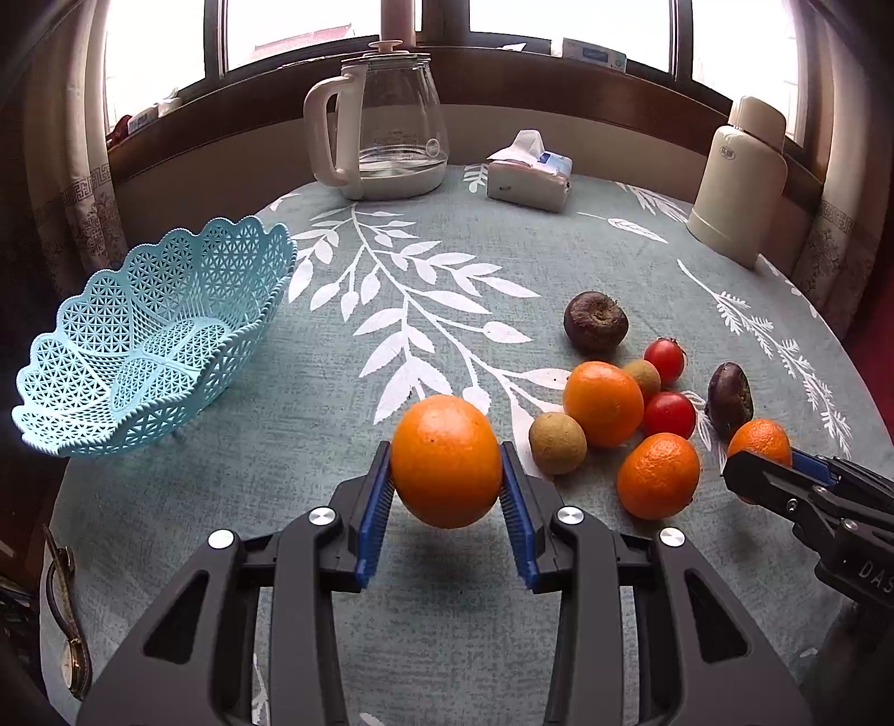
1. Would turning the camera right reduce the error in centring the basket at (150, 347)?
no
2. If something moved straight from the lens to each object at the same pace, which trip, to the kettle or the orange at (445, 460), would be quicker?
the orange
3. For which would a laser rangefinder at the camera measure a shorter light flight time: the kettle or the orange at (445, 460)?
the orange
